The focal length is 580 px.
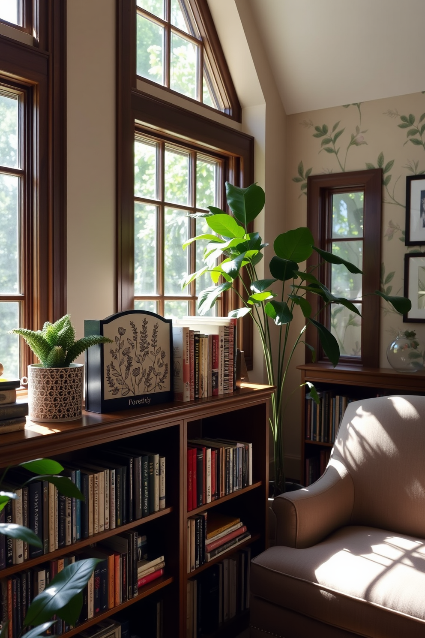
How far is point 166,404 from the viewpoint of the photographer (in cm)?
210

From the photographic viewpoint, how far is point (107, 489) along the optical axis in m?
1.85

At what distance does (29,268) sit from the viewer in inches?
86.4

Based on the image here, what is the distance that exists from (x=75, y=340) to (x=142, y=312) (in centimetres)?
37

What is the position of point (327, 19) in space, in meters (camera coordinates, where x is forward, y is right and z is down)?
(3.21, 0.64, -1.66)

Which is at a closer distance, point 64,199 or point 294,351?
point 64,199

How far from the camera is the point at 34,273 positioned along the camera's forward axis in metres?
2.20

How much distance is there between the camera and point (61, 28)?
2.21 meters

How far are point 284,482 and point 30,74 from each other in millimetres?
2184

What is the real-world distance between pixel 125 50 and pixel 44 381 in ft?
5.09

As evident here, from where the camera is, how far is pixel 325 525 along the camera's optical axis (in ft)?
7.18

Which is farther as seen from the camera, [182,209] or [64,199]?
[182,209]

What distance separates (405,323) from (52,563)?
2438mm

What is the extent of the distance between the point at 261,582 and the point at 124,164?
1.75 m

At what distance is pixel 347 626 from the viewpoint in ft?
5.91

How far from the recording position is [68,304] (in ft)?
7.47

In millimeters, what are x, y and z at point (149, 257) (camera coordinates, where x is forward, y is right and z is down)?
(2811, -305, -299)

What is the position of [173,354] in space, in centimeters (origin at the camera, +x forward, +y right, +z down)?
(220, -15, 13)

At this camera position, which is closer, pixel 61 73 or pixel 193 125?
pixel 61 73

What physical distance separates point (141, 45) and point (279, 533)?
2.24m

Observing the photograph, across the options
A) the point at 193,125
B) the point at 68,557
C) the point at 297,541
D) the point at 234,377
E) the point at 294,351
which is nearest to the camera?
the point at 68,557

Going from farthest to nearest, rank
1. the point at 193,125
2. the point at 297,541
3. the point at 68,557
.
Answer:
the point at 193,125 > the point at 297,541 > the point at 68,557

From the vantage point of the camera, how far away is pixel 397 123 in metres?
3.38
